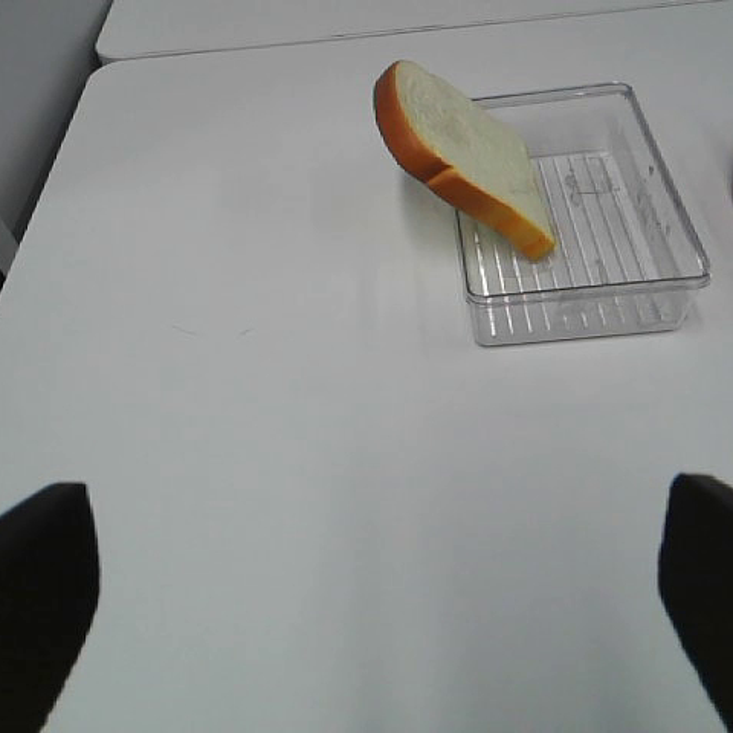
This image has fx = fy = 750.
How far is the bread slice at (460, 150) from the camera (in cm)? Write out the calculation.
Physical size ≈ 13.8 cm
Edge pixels: (374, 89), (549, 215)
Apparent size = √((549 - 374)² + (215 - 89)²) = 216 px
Depth = focal length · physical size / apparent size = 750 · 13.8 / 216 = 47.9 cm
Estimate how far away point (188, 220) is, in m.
0.544
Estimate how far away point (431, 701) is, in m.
0.324
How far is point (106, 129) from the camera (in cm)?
62.6
